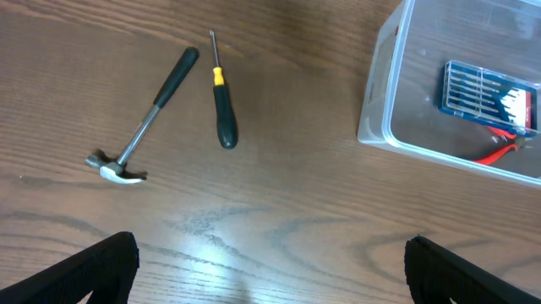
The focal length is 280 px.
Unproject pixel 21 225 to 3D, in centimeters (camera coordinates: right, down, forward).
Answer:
(-28.8, 8.4, 31.2)

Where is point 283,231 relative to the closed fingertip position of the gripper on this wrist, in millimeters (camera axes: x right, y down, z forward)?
(15, 65, 245)

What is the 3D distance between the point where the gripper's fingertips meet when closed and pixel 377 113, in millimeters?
228

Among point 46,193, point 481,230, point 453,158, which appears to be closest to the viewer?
point 453,158

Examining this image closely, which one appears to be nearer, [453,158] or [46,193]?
[453,158]

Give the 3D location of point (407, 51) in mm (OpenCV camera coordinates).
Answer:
(182, -136, 367)

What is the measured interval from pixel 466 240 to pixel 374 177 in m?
0.152

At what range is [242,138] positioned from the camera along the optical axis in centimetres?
34.1

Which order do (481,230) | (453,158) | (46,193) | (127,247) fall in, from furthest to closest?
(481,230)
(46,193)
(453,158)
(127,247)

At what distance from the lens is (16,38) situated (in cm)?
32.2

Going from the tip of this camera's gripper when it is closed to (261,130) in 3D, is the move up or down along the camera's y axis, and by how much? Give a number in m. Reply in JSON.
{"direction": "up", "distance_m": 0.061}

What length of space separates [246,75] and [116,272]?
0.966 feet

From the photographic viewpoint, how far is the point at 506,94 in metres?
0.369

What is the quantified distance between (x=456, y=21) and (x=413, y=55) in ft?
0.272

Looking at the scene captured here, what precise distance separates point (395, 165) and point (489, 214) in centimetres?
14.9

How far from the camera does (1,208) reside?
0.311 meters

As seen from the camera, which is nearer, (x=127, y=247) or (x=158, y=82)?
(x=127, y=247)

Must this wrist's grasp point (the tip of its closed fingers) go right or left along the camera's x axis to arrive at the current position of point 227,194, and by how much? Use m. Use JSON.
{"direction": "left", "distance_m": 0.054}

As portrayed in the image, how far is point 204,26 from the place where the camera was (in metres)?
0.343

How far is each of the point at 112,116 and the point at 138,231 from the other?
0.462ft

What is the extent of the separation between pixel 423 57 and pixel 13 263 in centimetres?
56.3

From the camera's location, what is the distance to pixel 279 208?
34.2 cm

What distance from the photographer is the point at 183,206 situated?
0.330 metres

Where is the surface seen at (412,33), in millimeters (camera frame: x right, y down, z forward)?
(190, -161, 369)

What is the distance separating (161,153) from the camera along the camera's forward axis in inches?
13.03

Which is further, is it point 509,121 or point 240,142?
point 509,121

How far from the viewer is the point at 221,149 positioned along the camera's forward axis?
338 millimetres
